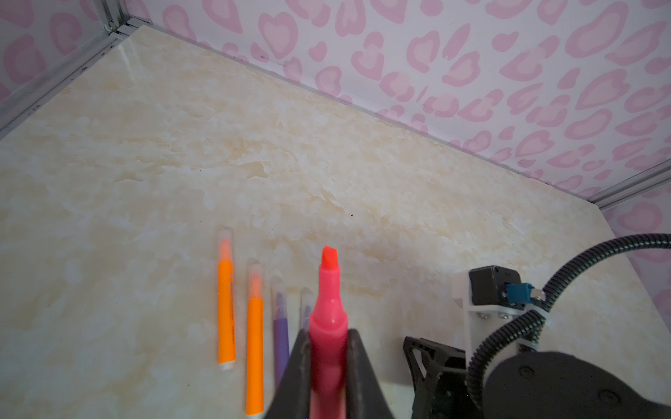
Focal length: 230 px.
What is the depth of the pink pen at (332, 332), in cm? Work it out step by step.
True size ≈ 1.3 cm
Edges: (309, 332), (347, 333)
Apparent size = √((347 - 309)² + (333 - 332)²) = 38 px
Depth = focal length × true size / apparent size = 230 × 1.3 / 38 = 7.9 cm
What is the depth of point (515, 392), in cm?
11.4
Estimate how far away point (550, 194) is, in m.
0.575
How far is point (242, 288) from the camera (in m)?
0.262
